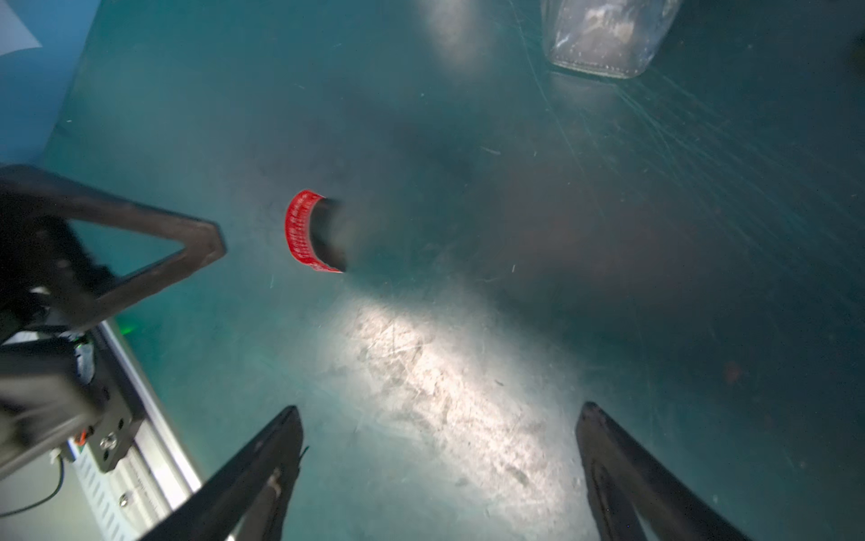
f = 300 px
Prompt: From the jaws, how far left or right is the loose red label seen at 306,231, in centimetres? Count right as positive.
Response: -9.2

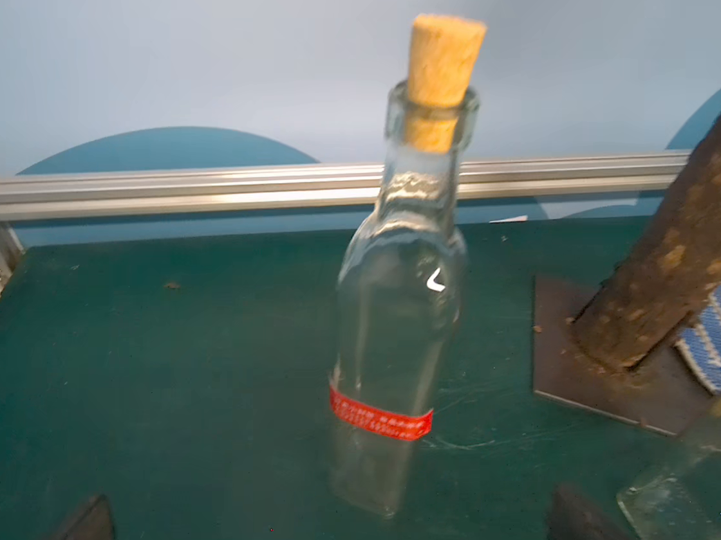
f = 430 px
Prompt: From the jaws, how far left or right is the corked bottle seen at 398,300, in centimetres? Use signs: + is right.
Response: 2.9

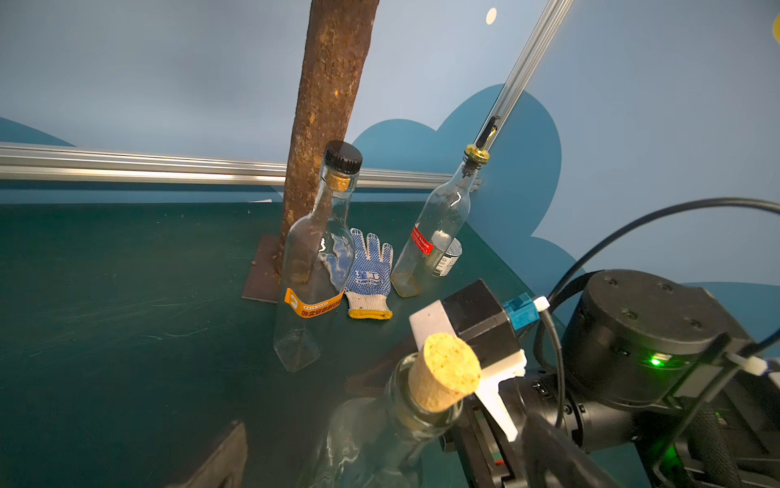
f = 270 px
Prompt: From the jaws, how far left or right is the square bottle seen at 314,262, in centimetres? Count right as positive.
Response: -6.2

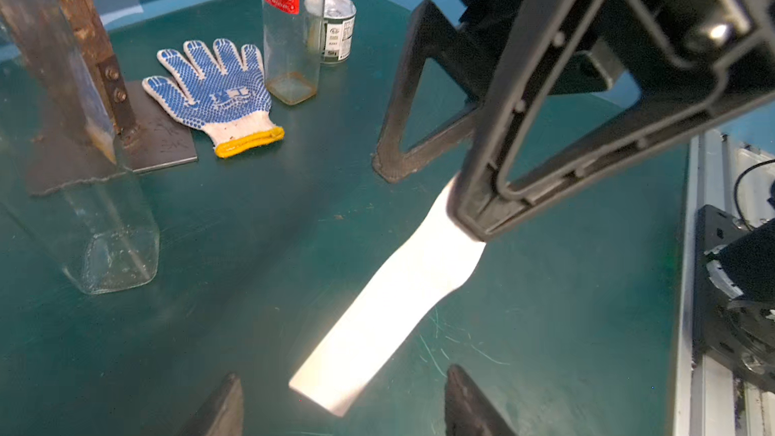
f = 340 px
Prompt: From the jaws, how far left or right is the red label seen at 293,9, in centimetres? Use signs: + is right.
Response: -4.9

